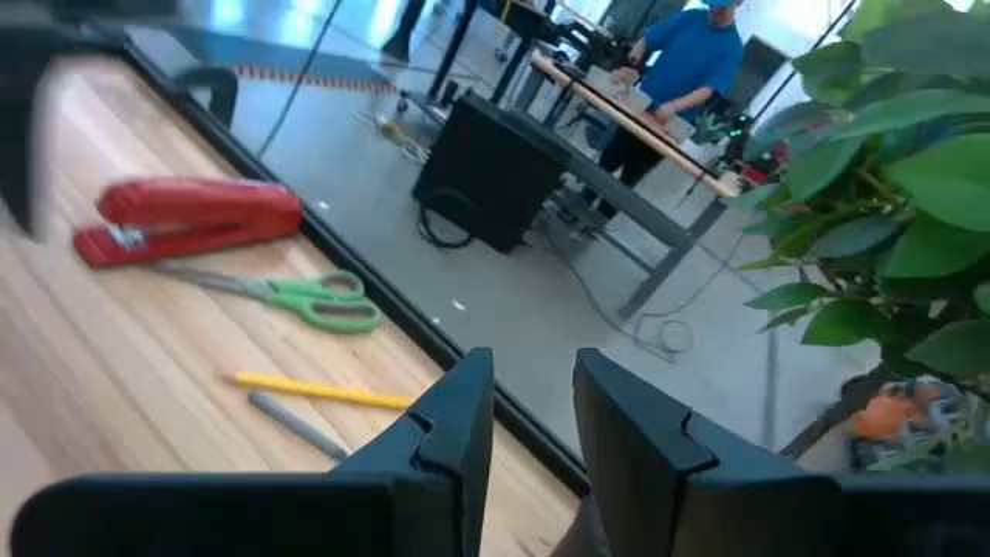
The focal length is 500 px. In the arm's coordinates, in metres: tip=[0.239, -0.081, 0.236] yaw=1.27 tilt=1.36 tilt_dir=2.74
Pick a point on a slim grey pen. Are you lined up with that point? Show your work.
Slim grey pen: at (297, 421)
Spot straight below the gripper: below the image
Gap right in the image ≈ -0.041 m
Gap up in the image ≈ 0.162 m
Image right, in the arm's axes = (cos(yaw), sin(yaw)) = (cos(1.27), sin(1.27)) = (0.296, 0.955)
Image up, in the arm's axes = (-sin(yaw), cos(yaw)) = (-0.955, 0.296)
Move = gap right × image right + gap up × image up = -0.041 × (0.296, 0.955) + 0.162 × (-0.955, 0.296) = (-0.167, 0.009) m
Target = tip + move = (0.239, -0.081) + (-0.167, 0.009) = (0.072, -0.072) m
Distance to move = √((-0.167)² + 0.009²) = 0.167 m
Lined up (within 0.02 m)? 0.167 ≥ 0.02, so no
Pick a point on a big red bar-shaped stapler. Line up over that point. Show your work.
Big red bar-shaped stapler: at (194, 218)
Spot straight below the gripper: below the image
Gap right in the image ≈ -0.181 m
Gap up in the image ≈ 0.292 m
Image right, in the arm's axes = (cos(yaw), sin(yaw)) = (cos(1.27), sin(1.27)) = (0.296, 0.955)
Image up, in the arm's axes = (-sin(yaw), cos(yaw)) = (-0.955, 0.296)
Move = gap right × image right + gap up × image up = -0.181 × (0.296, 0.955) + 0.292 × (-0.955, 0.296) = (-0.332, -0.086) m
Target = tip + move = (0.239, -0.081) + (-0.332, -0.086) = (-0.093, -0.167) m
Distance to move = √((-0.332)² + (-0.086)²) = 0.343 m
Lined up already (within 0.02 m)? 0.343 ≥ 0.02, so no
